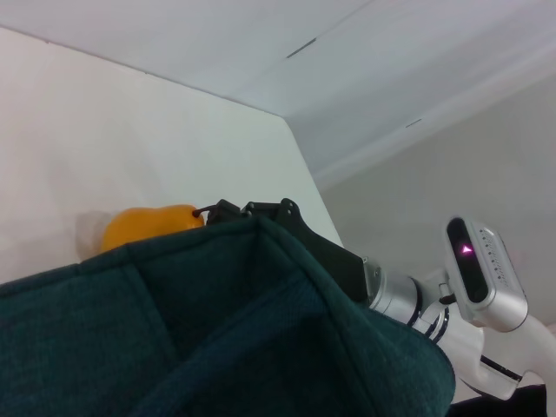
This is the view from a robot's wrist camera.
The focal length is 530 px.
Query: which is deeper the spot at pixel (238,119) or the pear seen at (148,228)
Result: the spot at pixel (238,119)
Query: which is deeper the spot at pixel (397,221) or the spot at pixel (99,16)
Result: the spot at pixel (397,221)
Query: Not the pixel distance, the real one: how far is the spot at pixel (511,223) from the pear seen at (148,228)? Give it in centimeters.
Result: 136.4 centimetres
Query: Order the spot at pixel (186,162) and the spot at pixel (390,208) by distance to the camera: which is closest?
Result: the spot at pixel (186,162)
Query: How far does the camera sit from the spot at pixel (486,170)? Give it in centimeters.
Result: 149.9 centimetres
